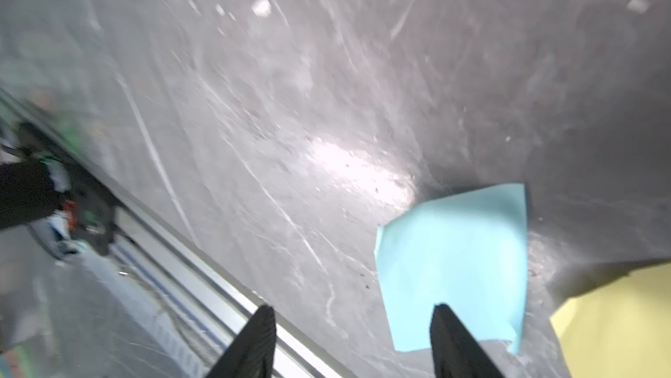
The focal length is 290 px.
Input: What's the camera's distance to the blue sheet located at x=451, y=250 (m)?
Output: About 0.142 meters
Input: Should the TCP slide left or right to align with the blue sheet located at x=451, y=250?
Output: Right
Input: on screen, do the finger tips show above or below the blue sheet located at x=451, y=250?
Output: Below
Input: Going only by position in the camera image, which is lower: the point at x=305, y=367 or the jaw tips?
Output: The point at x=305, y=367
